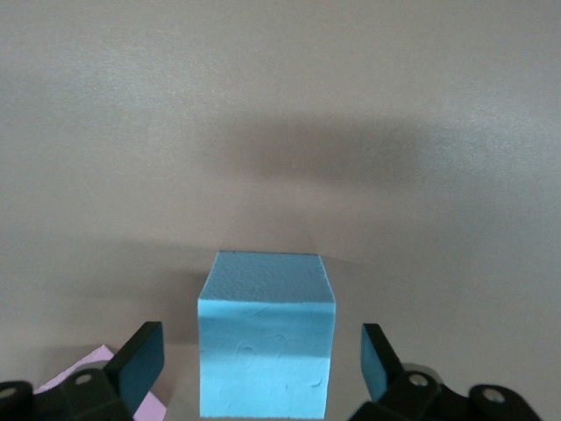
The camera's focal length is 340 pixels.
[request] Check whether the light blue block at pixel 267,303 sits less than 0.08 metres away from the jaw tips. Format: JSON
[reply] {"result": true}
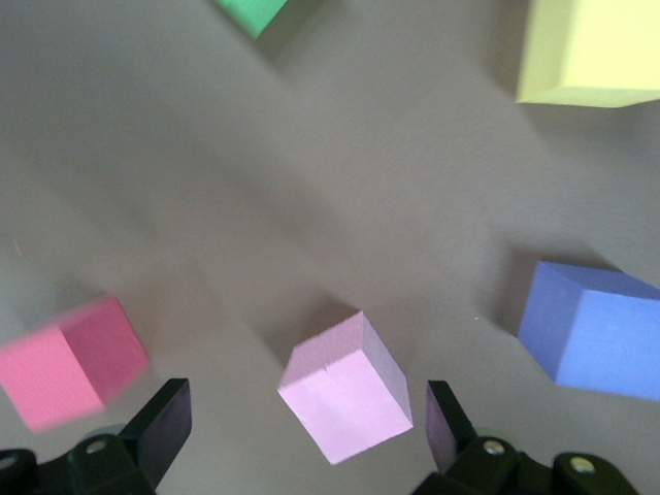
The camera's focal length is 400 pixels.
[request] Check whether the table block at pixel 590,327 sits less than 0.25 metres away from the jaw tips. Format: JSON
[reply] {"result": true}
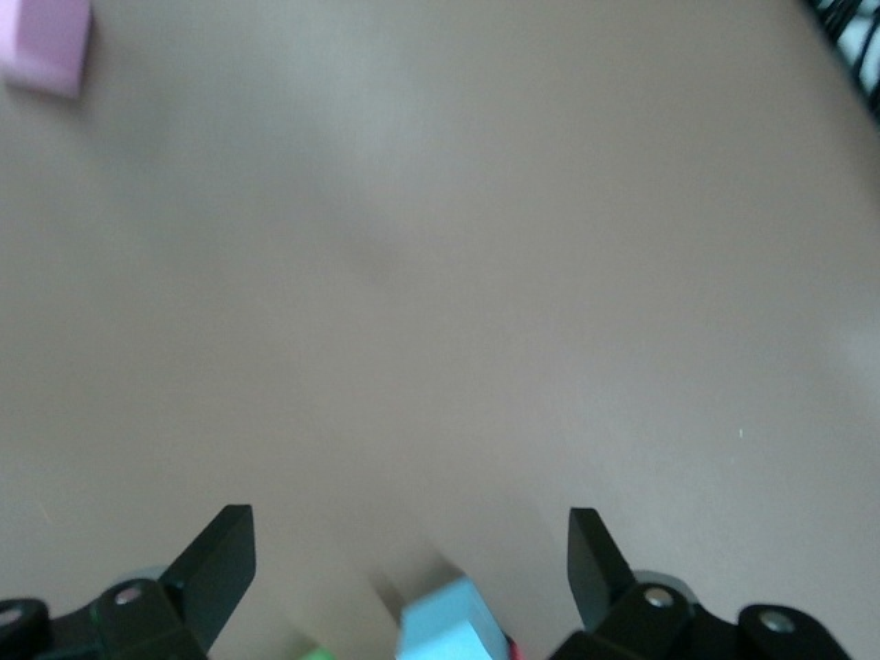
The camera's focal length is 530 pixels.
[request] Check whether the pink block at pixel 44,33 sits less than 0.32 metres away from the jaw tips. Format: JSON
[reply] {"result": false}
